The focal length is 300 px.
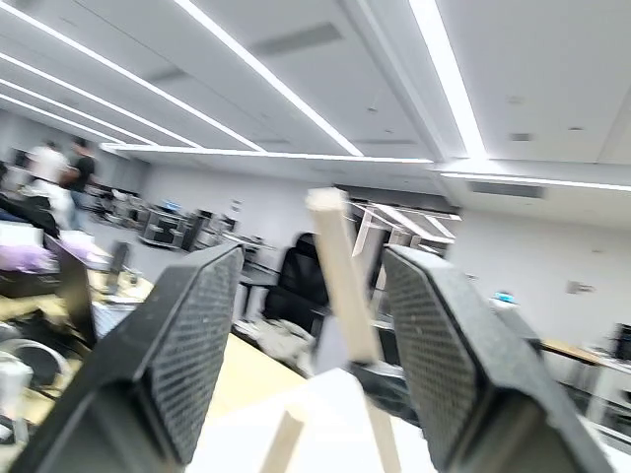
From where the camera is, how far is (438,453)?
6.9 cm

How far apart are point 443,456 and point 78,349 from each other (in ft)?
2.913

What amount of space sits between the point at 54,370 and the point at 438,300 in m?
0.784

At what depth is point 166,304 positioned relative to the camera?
0.200 feet

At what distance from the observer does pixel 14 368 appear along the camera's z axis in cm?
44.7

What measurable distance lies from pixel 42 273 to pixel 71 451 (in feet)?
3.989

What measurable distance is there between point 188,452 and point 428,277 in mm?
67

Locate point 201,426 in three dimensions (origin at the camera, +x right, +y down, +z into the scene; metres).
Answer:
(-0.027, 0.044, 0.072)

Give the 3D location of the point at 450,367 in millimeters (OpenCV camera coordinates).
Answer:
(30, 27, 65)

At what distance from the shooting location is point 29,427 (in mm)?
427

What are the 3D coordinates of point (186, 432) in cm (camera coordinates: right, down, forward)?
(-2.7, 4.0, 6.4)

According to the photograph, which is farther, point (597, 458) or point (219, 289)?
point (219, 289)

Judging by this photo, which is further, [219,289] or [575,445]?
[219,289]

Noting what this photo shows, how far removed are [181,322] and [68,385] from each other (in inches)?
0.75

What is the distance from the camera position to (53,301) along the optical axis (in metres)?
0.940

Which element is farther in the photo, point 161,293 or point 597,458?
point 161,293

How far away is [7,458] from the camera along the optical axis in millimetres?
371

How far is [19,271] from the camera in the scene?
89.2 centimetres

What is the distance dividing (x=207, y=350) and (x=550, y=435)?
0.225 feet

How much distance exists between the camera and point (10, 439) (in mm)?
383

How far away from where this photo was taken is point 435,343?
2.67 inches
